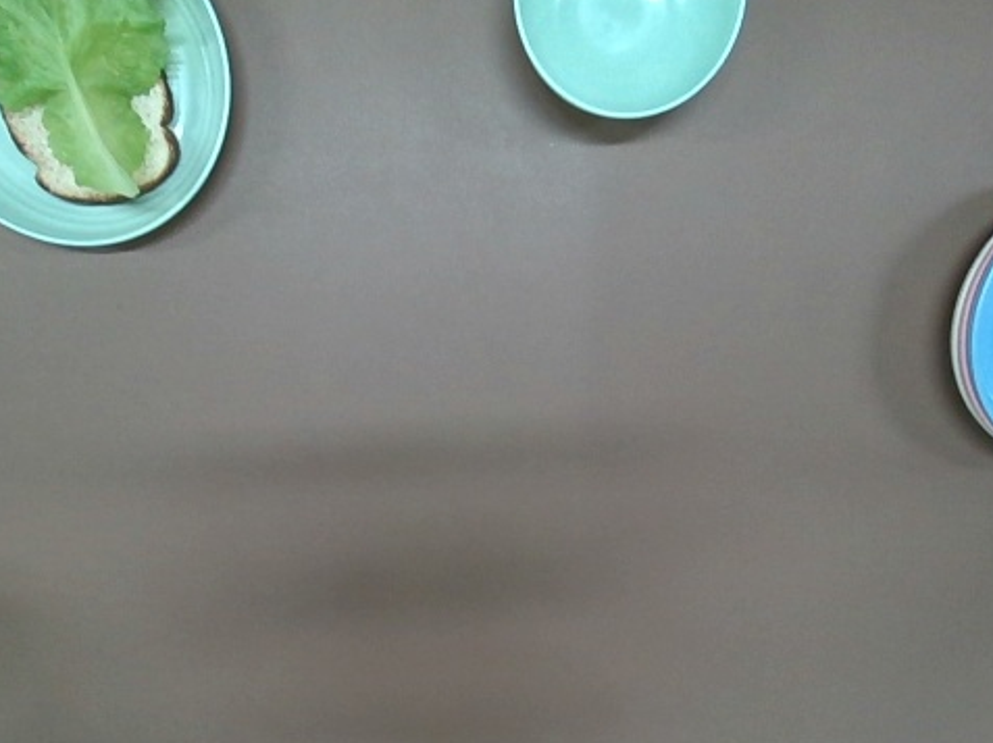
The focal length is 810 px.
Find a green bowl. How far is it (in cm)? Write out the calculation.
Position in the image: (623, 48)
Endpoints: (527, 52), (727, 52)
Span in pixels = 727 − 527 = 200 px
Actual span ≈ 11.9 cm
Depth = focal length × actual span / span in pixels = 810 × 11.9 / 200 = 48.2 cm
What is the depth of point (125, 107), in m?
0.496
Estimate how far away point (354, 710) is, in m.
0.632
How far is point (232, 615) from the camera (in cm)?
60.9
